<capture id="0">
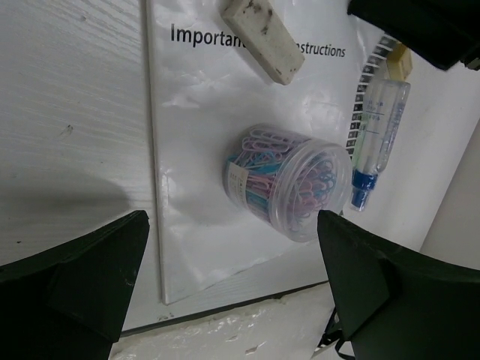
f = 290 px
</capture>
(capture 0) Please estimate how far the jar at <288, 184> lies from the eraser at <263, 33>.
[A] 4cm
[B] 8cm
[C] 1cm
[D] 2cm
B
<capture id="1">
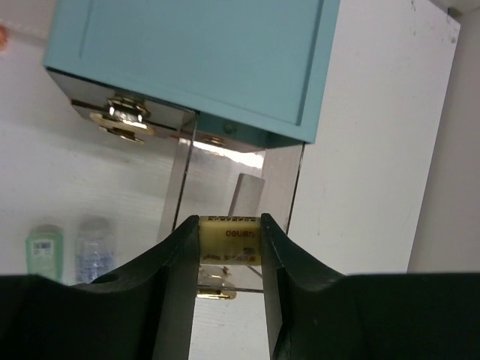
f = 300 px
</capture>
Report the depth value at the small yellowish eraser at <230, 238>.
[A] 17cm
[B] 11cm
B
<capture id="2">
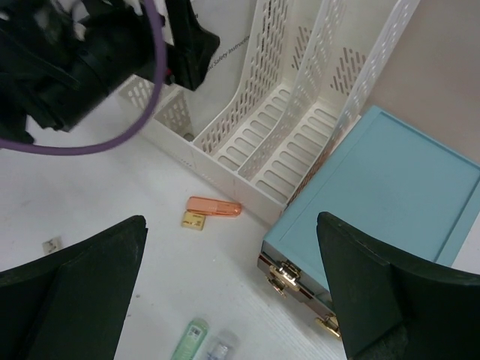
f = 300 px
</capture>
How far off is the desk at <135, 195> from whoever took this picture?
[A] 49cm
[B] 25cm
A
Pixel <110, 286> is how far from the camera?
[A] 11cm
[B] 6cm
A
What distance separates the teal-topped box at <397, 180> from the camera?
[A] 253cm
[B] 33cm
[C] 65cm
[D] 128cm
B
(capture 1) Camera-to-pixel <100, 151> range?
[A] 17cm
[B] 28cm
B
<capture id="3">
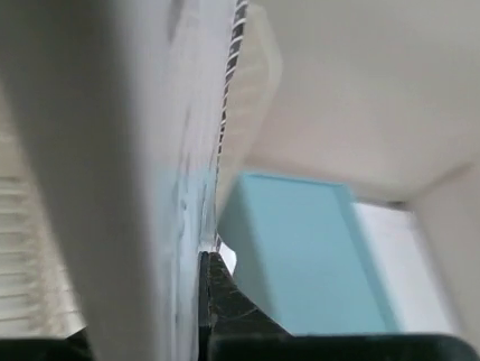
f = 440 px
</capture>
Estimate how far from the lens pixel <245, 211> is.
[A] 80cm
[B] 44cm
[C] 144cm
B
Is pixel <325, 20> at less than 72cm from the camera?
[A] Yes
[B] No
A
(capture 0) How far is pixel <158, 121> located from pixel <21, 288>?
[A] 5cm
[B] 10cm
B
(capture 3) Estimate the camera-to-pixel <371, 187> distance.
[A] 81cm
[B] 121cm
A
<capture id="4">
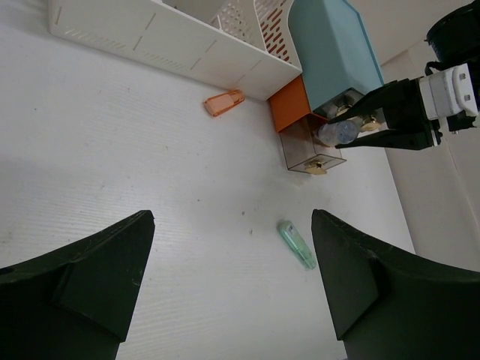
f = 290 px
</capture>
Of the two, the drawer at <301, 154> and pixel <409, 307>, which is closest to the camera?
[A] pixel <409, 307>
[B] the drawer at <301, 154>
A
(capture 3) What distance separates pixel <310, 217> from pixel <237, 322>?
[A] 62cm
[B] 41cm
B
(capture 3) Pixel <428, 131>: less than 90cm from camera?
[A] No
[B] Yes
B
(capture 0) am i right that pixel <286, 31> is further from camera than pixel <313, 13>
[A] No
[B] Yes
A
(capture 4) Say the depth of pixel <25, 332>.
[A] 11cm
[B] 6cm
B
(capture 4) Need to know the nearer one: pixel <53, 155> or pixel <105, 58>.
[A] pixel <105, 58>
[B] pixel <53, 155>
B
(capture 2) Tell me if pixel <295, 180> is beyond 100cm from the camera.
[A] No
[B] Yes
A
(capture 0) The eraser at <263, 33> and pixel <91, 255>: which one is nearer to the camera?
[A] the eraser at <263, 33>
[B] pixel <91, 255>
B
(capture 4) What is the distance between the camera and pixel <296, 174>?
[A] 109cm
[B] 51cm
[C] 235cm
B
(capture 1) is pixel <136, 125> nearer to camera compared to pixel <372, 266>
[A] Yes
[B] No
A
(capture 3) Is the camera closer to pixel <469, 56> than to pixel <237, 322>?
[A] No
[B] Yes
A
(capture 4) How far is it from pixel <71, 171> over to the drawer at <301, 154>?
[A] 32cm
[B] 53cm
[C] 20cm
A
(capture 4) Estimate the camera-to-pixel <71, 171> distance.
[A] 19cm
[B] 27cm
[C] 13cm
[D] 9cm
B
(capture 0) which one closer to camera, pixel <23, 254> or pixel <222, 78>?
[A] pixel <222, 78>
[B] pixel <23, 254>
B
